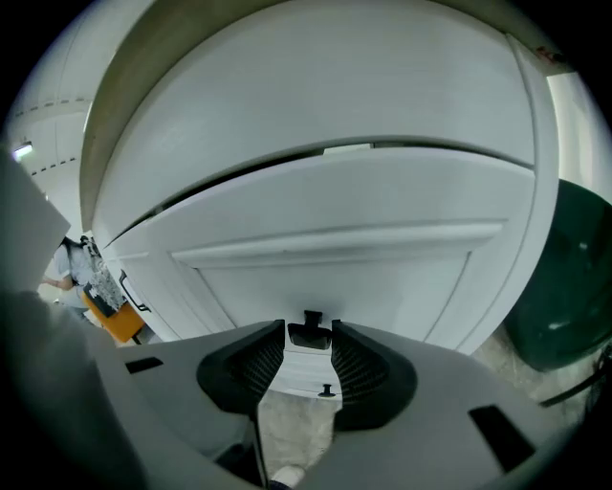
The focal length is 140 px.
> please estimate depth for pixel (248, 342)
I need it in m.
0.07 meters.
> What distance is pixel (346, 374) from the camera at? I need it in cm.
8 centimeters.
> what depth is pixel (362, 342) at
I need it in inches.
3 inches.
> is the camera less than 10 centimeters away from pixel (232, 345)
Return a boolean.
True
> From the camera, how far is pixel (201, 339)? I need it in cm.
6 centimeters.
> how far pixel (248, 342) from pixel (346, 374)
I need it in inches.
3 inches.
